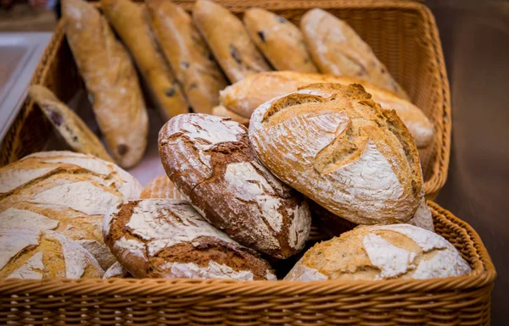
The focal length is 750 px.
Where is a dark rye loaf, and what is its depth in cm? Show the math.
Pixel: (176, 243)
Opposite edges: (104, 223), (274, 275)
Size in pixels = √((274 − 104)² + (275 − 223)²) = 178 px
Real size ≈ 20.8 cm
Distance from the camera = focal length × real size / size in pixels = 750 × 20.8 / 178 = 87.6 cm
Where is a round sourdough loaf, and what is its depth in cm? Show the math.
Pixel: (381, 255)
Opposite edges: (291, 270), (459, 253)
Size in pixels = √((459 − 291)² + (270 − 253)²) = 169 px
Real size ≈ 19.1 cm
Distance from the camera = focal length × real size / size in pixels = 750 × 19.1 / 169 = 84.8 cm
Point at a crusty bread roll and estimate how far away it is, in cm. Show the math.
Pixel: (293, 81)
Opposite edges: (225, 88), (432, 124)
Size in pixels = √((432 − 225)² + (124 − 88)²) = 210 px
Real size ≈ 33.6 cm
Distance from the camera = focal length × real size / size in pixels = 750 × 33.6 / 210 = 120.0 cm
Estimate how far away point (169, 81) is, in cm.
137.3
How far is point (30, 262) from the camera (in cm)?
88.4
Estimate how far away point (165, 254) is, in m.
0.86
